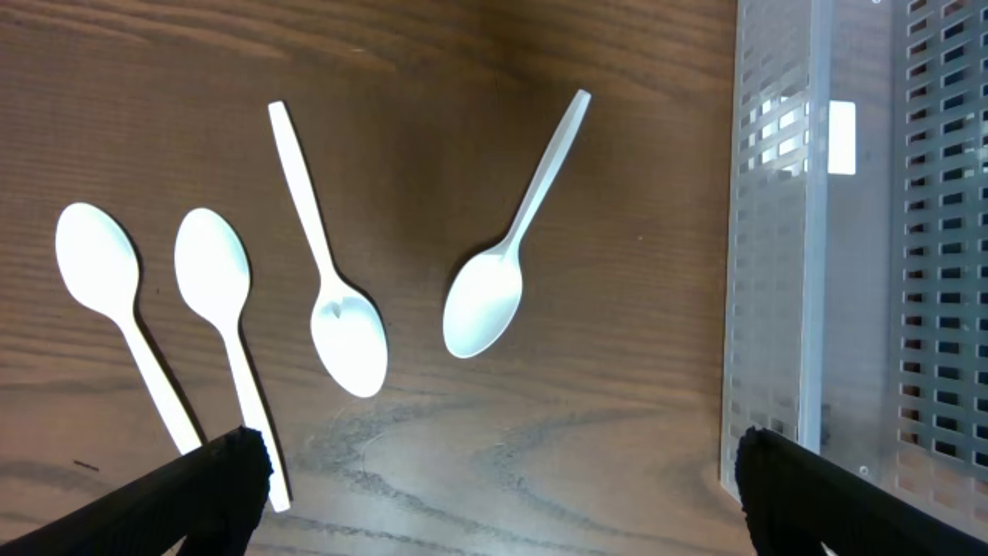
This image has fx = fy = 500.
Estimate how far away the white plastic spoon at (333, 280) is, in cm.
27.9
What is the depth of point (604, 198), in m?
0.294
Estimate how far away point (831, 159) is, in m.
0.304
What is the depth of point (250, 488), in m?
0.090
